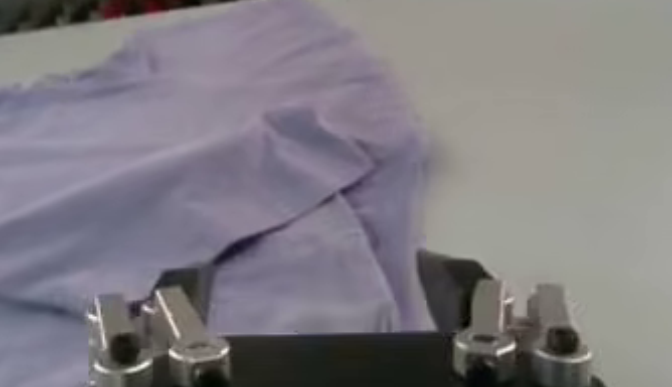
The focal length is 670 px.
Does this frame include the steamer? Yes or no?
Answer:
no
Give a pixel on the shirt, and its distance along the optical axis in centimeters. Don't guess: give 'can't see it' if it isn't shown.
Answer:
(15, 196), 36.4 centimeters
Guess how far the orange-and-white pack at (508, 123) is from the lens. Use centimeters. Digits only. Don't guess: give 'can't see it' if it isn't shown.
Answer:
can't see it
